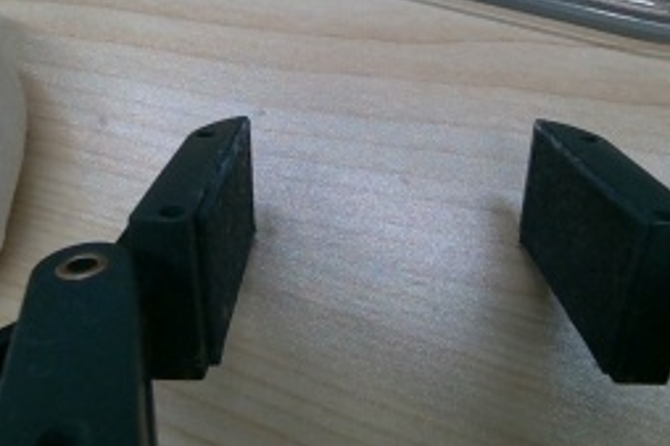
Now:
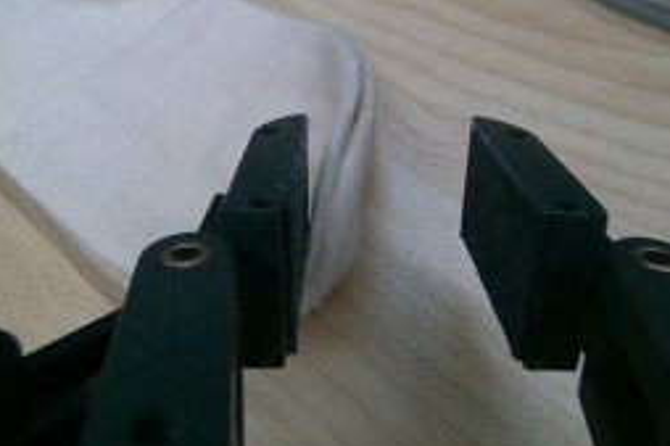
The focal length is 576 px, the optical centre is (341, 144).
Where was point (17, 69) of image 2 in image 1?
out of view
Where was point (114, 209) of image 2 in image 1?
out of view
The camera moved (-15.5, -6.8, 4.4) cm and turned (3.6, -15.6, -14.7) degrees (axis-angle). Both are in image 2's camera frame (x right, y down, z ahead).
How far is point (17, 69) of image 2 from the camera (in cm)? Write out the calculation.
Same point in image 1: out of view, so can't triangulate
Estimated depth ≈ 16.4 cm
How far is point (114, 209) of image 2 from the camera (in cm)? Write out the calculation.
Same point in image 1: out of view, so can't triangulate
Estimated depth ≈ 12.7 cm
